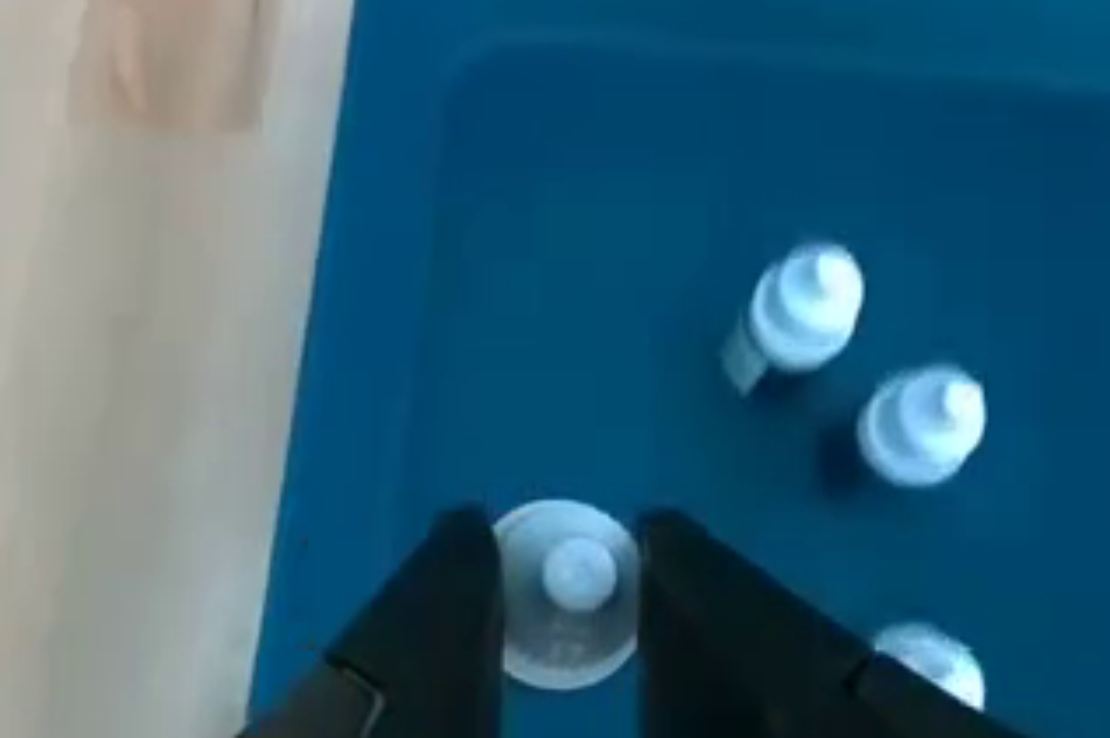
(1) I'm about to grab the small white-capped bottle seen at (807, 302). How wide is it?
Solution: 17 mm.
